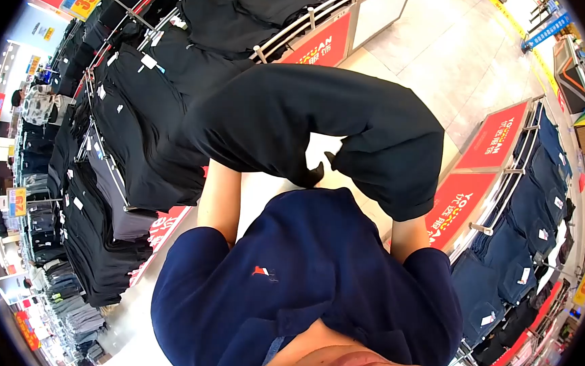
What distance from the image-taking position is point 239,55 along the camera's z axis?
0.68 m

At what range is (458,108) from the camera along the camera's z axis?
48.70 inches

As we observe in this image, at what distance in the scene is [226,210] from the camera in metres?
0.38

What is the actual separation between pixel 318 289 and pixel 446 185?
1.33 metres

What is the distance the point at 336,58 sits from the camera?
1.15 meters

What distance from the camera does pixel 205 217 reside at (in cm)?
38.0

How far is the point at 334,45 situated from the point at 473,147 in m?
1.23

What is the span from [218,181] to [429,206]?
39.2cm

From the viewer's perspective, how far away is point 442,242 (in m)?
0.76

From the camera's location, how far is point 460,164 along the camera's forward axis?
111.4cm

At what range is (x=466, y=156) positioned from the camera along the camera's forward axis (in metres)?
1.11

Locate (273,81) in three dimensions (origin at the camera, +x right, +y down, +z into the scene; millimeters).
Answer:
(-23, -122, 229)

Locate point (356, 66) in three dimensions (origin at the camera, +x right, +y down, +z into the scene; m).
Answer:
(0.479, -0.870, 1.328)

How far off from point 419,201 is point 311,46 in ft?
2.99

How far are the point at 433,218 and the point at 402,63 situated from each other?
1.22 metres

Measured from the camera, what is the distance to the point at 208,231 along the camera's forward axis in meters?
0.34

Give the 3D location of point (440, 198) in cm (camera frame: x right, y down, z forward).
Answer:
(93.8, 10.6, 108.0)

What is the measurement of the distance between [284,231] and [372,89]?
0.846ft
